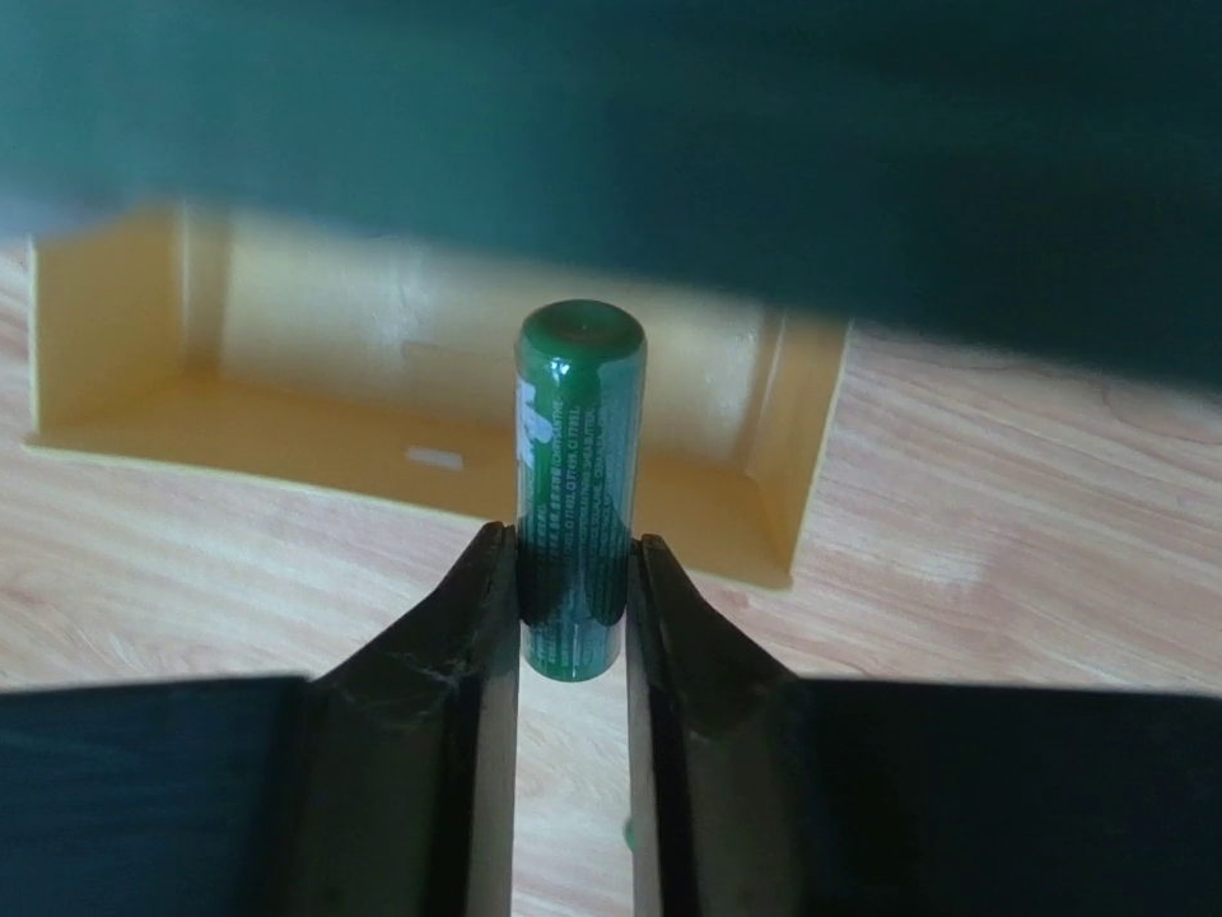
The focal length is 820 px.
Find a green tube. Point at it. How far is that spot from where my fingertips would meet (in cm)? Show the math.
Where the fingertips would meet: pixel (579, 550), depth: about 14.9 cm
Green tube: pixel (578, 352), depth: about 10.8 cm
Ahead = object depth - fingertip depth = 10.8 - 14.9 = -4.1 cm
Right of the fingertips: about 0.0 cm
Down from the fingertips: about -3.1 cm
Straight-line distance = sqrt(ahead^2 + right^2 + down^2) = sqrt((-4.1)^2 + 0.0^2 + (-3.1)^2) = 5.1 cm
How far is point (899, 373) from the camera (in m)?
0.237
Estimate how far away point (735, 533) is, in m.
0.241
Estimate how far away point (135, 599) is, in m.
0.281
